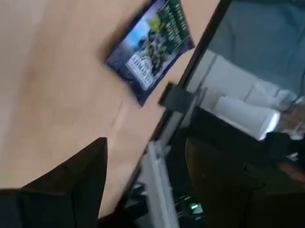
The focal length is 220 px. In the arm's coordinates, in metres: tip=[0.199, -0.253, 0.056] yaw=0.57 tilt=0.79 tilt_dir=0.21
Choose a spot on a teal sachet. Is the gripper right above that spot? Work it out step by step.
Teal sachet: at (150, 45)
Spot straight below the gripper: (80, 101)
Offset right in the picture ≈ 0.057 m
Offset up in the picture ≈ 0.028 m
Picture right, in the arm's axes = (cos(yaw), sin(yaw)) = (cos(0.57), sin(0.57)) = (0.842, 0.540)
Picture up, in the arm's axes = (-sin(yaw), cos(yaw)) = (-0.540, 0.842)
Move = offset right × picture right + offset up × picture up = 0.057 × (0.842, 0.540) + 0.028 × (-0.540, 0.842) = (0.033, 0.054) m
New position = tip + move = (0.199, -0.253) + (0.033, 0.054) = (0.232, -0.199) m
Distance to move = √(0.033² + 0.054²) = 0.063 m
Lined up (within 0.02 m)? 0.063 ≥ 0.02, so no
